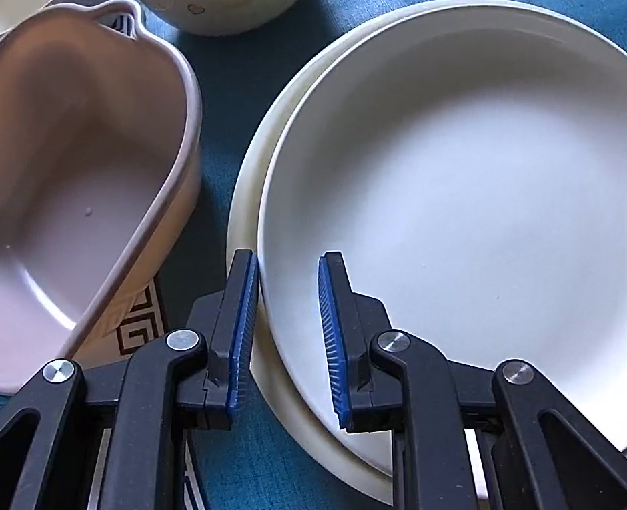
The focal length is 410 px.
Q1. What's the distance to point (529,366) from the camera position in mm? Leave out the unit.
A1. 73

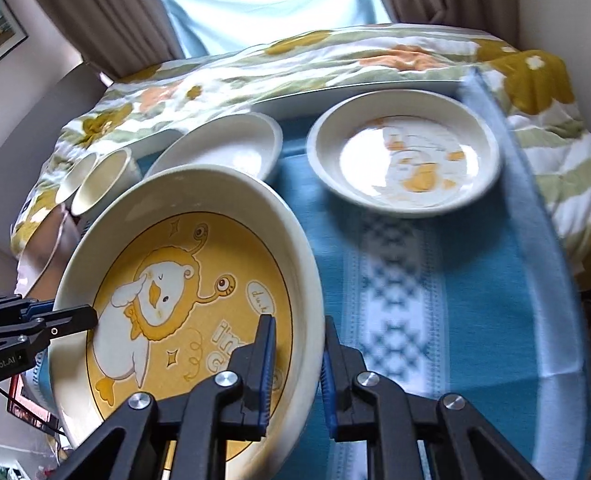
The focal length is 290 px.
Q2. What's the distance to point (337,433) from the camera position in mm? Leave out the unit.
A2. 65

